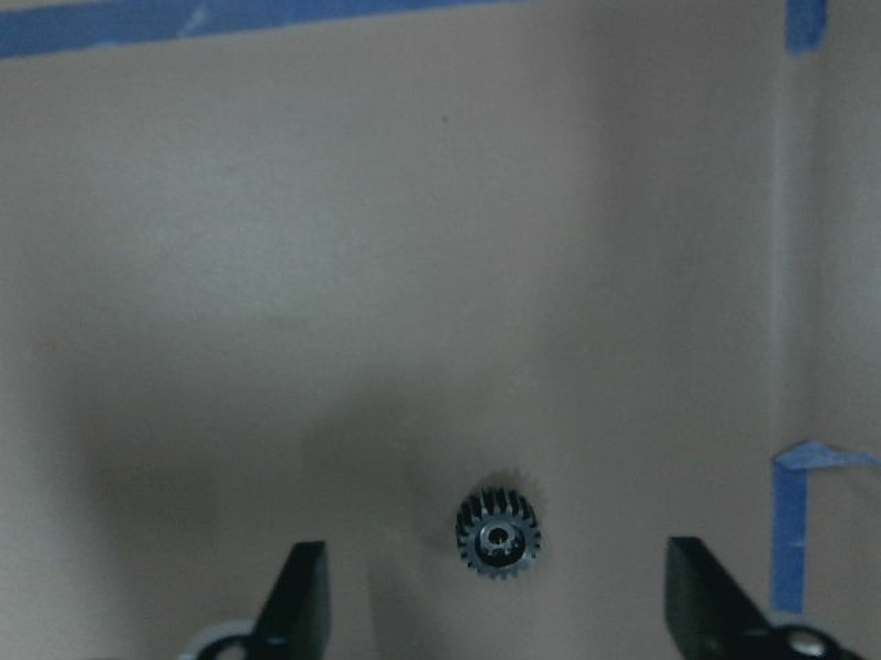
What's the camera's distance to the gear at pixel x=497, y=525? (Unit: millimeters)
167mm
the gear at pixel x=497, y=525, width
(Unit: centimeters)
2.2cm
